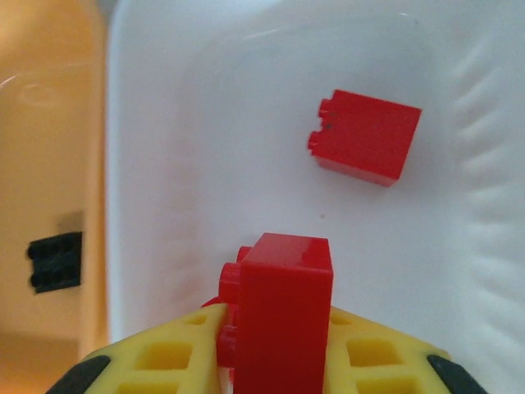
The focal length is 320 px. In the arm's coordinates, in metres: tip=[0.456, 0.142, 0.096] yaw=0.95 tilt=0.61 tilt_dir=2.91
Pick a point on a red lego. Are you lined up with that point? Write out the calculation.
Red lego: pixel (283, 300)
Where the gripper would land if lowered straight down: (264, 322)
Gap right in the picture ≈ 0.012 m
Gap up in the picture ≈ 0.013 m
Picture right, in the arm's axes = (cos(yaw), sin(yaw)) = (cos(0.95), sin(0.95)) = (0.582, 0.813)
Picture up, in the arm's axes = (-sin(yaw), cos(yaw)) = (-0.813, 0.582)
Move = gap right · picture right + gap up · picture up = 0.012 · (0.582, 0.813) + 0.013 · (-0.813, 0.582) = (-0.004, 0.017) m
Target = tip + move = (0.456, 0.142) + (-0.004, 0.017) = (0.452, 0.159) m
Length of the move = √((-0.004)² + 0.017²) = 0.017 m
Lined up (within 0.02 m)? 0.017 < 0.02, so yes
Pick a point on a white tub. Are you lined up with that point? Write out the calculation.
White tub: pixel (189, 123)
Where the gripper would land if lowered straight down: (264, 322)
Gap right in the picture ≈ -0.063 m
Gap up in the picture ≈ 0.089 m
Picture right, in the arm's axes = (cos(yaw), sin(yaw)) = (cos(0.95), sin(0.95)) = (0.582, 0.813)
Picture up, in the arm's axes = (-sin(yaw), cos(yaw)) = (-0.813, 0.582)
Move = gap right · picture right + gap up · picture up = -0.063 · (0.582, 0.813) + 0.089 · (-0.813, 0.582) = (-0.109, 0.001) m
Target = tip + move = (0.456, 0.142) + (-0.109, 0.001) = (0.347, 0.143) m
Length of the move = √((-0.109)² + 0.001²) = 0.109 m
Lined up (within 0.02 m)? 0.109 ≥ 0.02, so no
